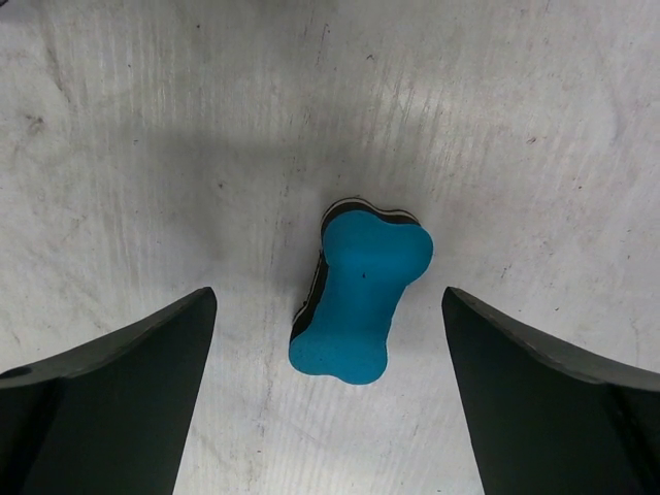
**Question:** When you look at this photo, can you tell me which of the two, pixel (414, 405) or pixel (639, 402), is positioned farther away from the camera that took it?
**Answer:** Of pixel (414, 405) and pixel (639, 402), the one farther from the camera is pixel (414, 405).

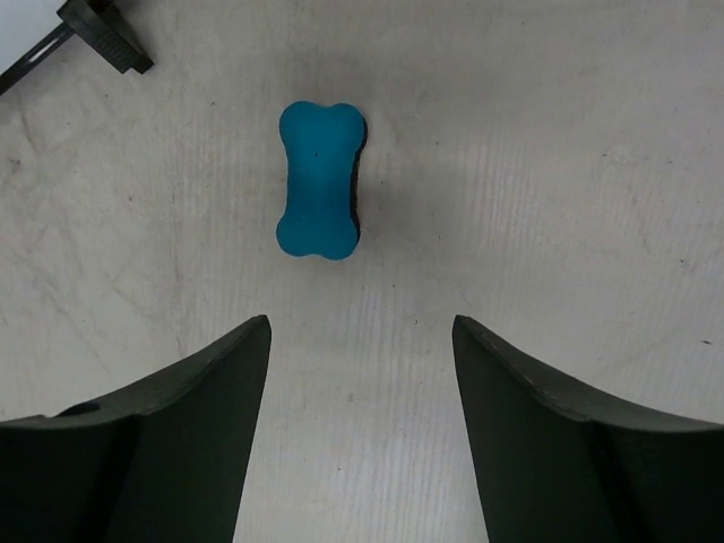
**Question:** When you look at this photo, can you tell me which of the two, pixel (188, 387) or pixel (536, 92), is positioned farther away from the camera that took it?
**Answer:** Of pixel (188, 387) and pixel (536, 92), the one farther from the camera is pixel (536, 92).

